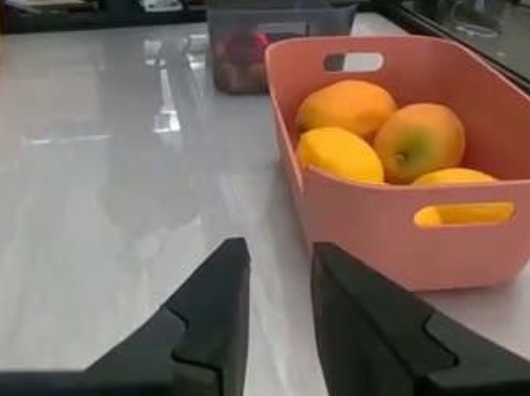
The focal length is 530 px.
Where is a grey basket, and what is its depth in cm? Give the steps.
Position in the image: (276, 13)
Endpoints: (209, 32), (351, 25)
Size in pixels = sqrt((351 - 209)**2 + (32 - 25)**2) = 142 px
True size ~ 13.3 cm
Distance from the camera = focal length * true size / size in pixels = 530 * 13.3 / 142 = 49.6 cm
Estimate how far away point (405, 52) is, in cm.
40.1
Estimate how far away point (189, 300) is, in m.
0.076
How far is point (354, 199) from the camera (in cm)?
23.8
